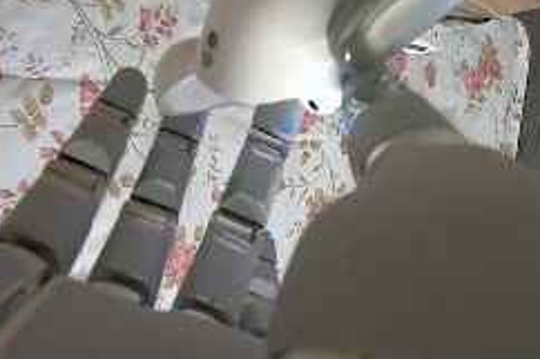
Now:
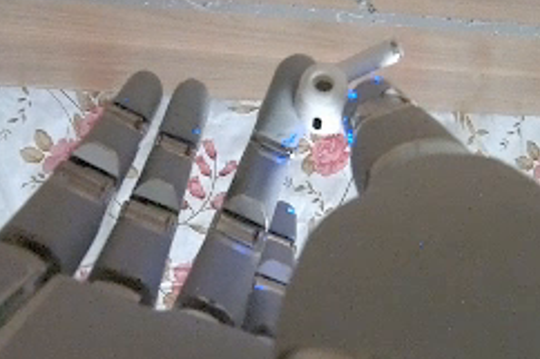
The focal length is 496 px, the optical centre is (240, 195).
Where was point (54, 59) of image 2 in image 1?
out of view
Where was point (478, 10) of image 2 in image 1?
out of view
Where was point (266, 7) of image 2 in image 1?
out of view
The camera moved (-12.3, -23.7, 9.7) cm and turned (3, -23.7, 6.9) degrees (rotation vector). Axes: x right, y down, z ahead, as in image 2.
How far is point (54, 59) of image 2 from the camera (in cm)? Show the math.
Same point in image 1: out of view, so can't triangulate
Depth by eye ≈ 41.1 cm
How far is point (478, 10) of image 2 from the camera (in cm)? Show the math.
Same point in image 1: out of view, so can't triangulate
Depth by eye ≈ 28.9 cm
